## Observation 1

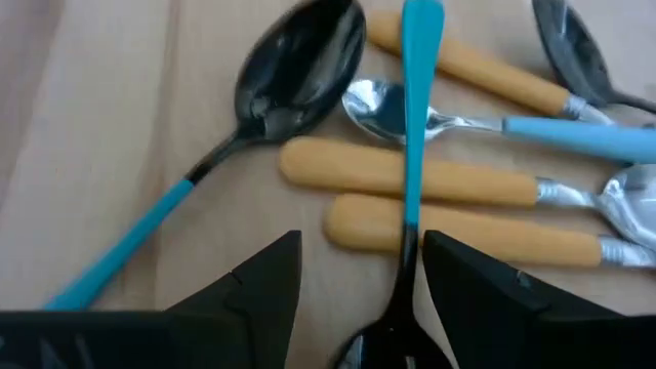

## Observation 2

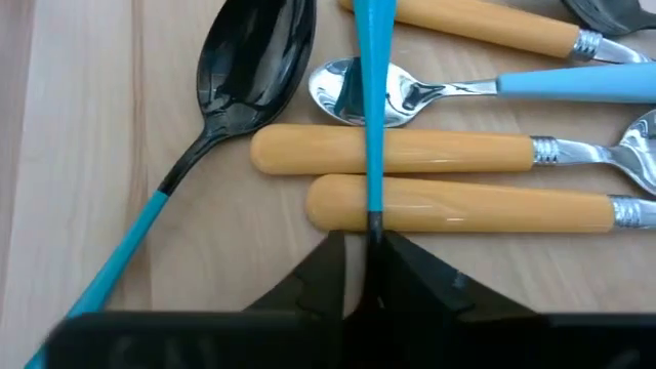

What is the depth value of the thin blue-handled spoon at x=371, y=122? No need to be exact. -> around 96 mm
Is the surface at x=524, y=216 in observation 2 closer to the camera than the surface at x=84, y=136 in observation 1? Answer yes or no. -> yes
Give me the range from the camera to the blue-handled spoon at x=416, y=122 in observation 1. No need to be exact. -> around 122 mm
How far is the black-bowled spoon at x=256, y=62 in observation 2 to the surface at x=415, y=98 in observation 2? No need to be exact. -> around 51 mm
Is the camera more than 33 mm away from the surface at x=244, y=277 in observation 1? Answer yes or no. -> yes
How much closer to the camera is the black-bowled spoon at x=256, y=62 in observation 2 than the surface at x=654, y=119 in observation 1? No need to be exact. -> 56 mm
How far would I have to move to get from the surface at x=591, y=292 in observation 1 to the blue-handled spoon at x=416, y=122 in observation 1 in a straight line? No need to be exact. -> around 88 mm
